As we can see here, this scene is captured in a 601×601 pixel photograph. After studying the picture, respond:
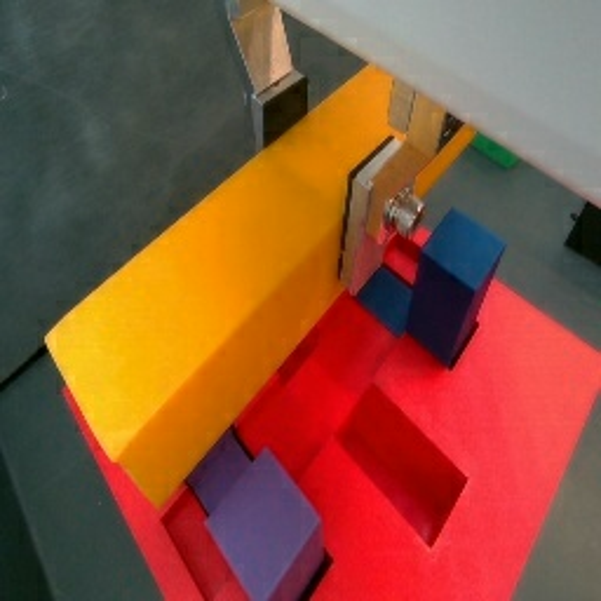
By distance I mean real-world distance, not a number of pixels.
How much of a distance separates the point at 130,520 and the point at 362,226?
0.536 ft

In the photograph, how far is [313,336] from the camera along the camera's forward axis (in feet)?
0.812

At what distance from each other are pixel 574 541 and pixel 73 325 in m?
0.271

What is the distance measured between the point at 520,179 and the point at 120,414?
0.394 meters

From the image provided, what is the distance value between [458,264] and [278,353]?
0.335ft

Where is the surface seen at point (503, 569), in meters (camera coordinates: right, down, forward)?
(0.095, 0.090, 0.165)

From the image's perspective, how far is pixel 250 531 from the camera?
0.129 m

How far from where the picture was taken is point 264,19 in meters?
0.119

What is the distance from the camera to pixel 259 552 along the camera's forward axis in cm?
12.6

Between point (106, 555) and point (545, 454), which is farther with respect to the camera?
point (106, 555)

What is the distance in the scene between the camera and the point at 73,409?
0.219 meters

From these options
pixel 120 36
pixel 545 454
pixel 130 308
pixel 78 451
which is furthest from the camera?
pixel 120 36

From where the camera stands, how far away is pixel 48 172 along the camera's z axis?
304 millimetres

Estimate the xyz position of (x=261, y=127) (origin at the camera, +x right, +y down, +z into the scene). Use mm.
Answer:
(-11, -46, 128)

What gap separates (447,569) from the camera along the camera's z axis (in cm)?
16.6

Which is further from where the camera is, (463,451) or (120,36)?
(120,36)

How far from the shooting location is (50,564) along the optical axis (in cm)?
23.1

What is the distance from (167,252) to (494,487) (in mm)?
174

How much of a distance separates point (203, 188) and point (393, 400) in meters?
0.251

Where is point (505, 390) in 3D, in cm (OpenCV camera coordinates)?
(11.8, 3.7, 20.3)

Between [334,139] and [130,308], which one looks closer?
[130,308]

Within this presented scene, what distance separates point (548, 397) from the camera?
0.652ft

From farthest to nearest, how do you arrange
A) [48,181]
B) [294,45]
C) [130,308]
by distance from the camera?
1. [294,45]
2. [48,181]
3. [130,308]
